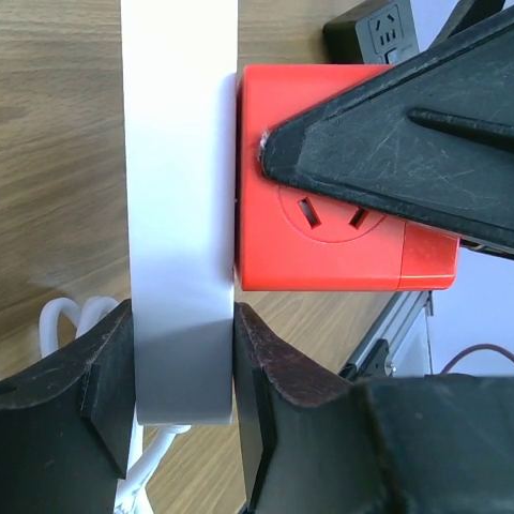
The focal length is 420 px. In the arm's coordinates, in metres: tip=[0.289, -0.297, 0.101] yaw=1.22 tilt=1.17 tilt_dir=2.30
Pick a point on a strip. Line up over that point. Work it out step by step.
Strip: pixel (180, 45)
Where the gripper would land: (64, 302)
Offset right in the image ≈ -0.033 m (as if seen from straight overhead; perspective puts the point's pixel right of the landing spot)
Offset up in the image ≈ 0.071 m
Image right, in the arm's axes = (cos(yaw), sin(yaw)) = (cos(1.22), sin(1.22)) = (0.344, 0.939)
Image up, in the arm's axes = (-sin(yaw), cos(yaw)) = (-0.939, 0.344)
Move = offset right · image right + offset up · image up = -0.033 · (0.344, 0.939) + 0.071 · (-0.939, 0.344) = (-0.078, -0.007) m
Target = tip + move = (0.289, -0.297) + (-0.078, -0.007) = (0.211, -0.304) m
Distance to move = √((-0.078)² + (-0.007)²) = 0.078 m
Lined up before the move (within 0.02 m)? 0.078 ≥ 0.02, so no
